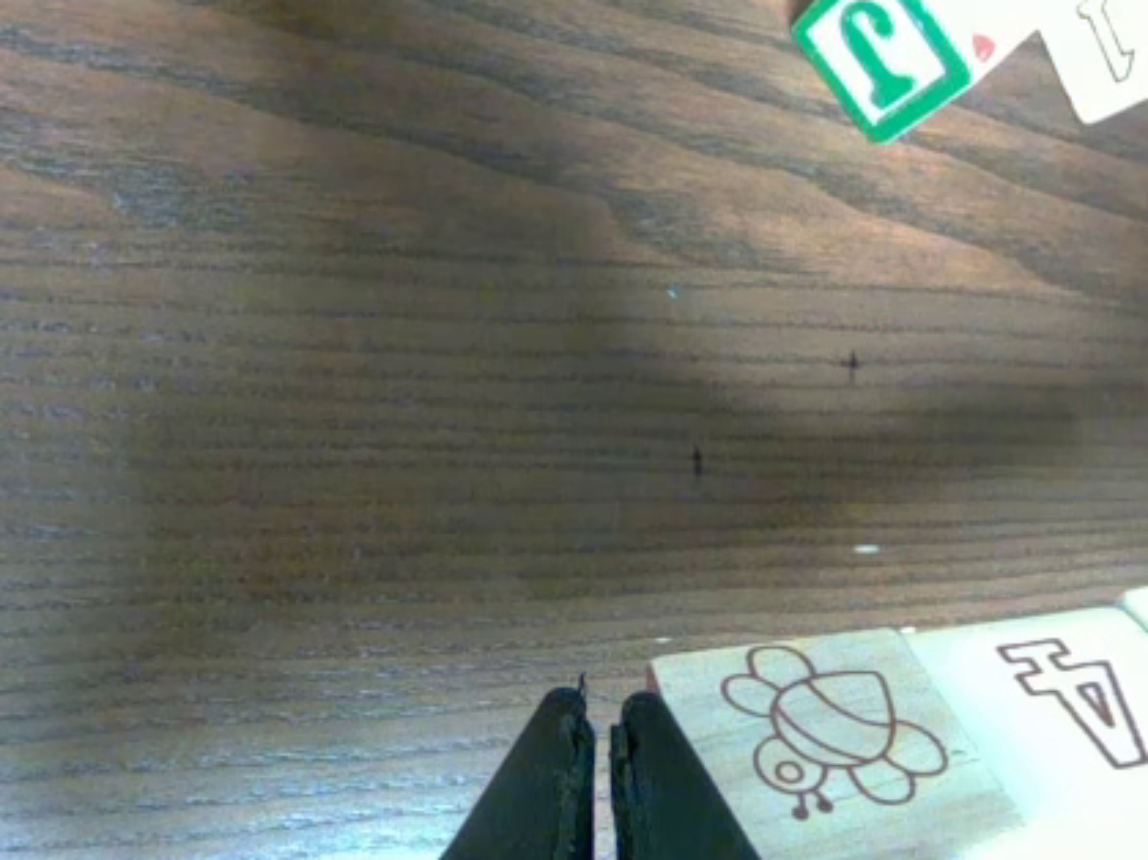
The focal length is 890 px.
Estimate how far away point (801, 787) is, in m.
0.084
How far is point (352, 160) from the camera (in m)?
0.145
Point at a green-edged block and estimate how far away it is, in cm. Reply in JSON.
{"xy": [883, 53], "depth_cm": 16.2}
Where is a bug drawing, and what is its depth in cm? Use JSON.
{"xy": [839, 729], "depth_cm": 9.0}
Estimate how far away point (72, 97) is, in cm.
13.2
